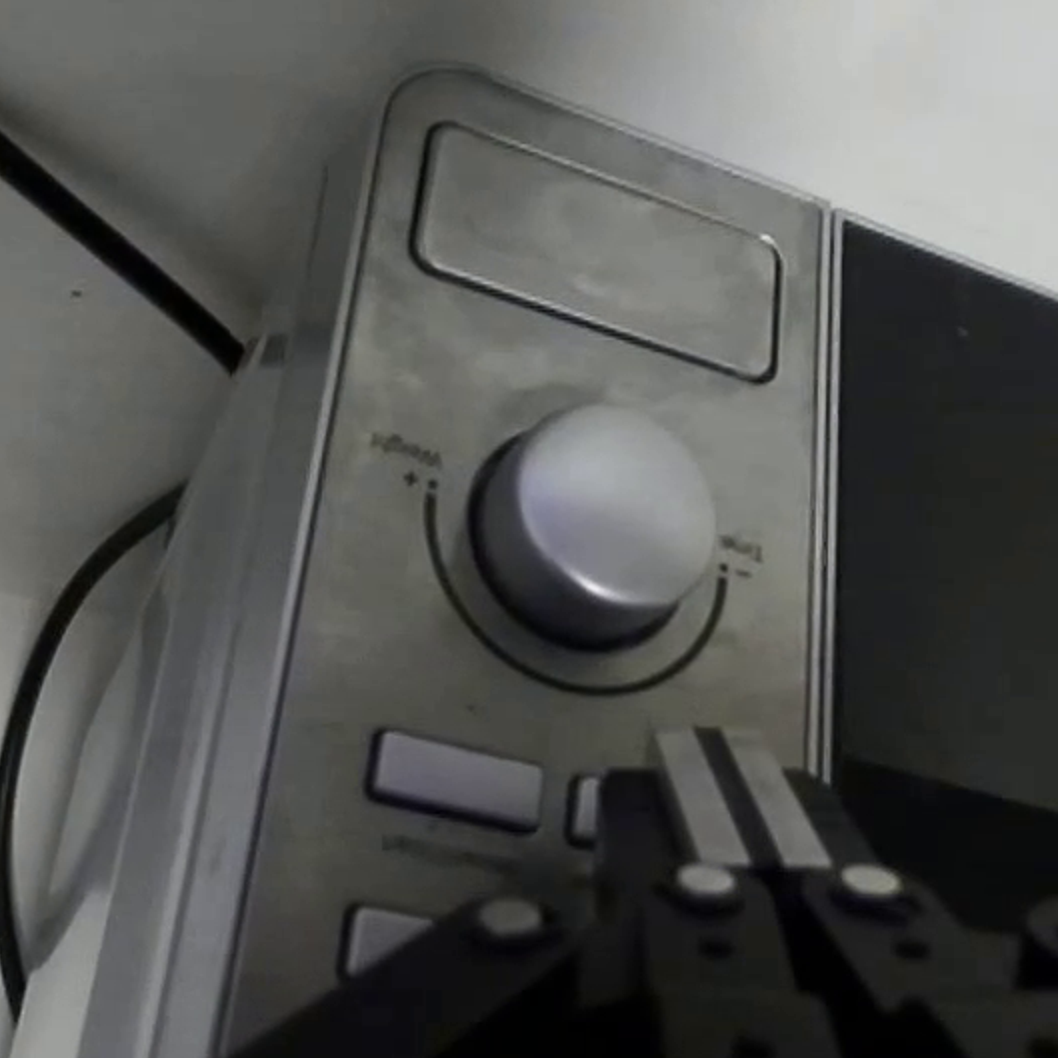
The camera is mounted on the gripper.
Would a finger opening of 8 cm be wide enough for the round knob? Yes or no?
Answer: Yes
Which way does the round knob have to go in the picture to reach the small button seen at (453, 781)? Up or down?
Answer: down
